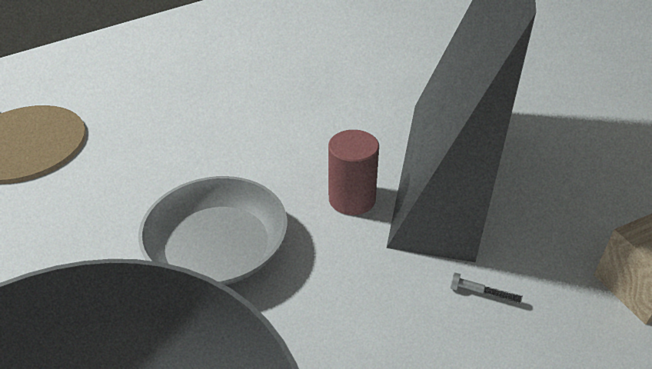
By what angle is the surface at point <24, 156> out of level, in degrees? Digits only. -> 0
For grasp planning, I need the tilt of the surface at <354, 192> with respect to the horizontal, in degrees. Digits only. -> 90
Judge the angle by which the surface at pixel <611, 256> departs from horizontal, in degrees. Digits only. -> 90
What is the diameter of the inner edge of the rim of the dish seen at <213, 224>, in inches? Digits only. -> 3.2
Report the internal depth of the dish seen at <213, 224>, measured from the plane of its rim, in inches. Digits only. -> 0.6
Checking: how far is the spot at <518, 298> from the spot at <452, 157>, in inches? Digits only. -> 3.5
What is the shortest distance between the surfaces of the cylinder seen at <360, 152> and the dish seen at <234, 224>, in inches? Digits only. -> 1.3
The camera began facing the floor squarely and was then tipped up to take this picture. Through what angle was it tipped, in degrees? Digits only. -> 48
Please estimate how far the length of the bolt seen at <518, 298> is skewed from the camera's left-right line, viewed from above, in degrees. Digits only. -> 21
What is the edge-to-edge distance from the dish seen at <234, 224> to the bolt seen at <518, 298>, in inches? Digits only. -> 3.8
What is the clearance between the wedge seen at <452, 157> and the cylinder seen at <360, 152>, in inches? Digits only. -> 0.5
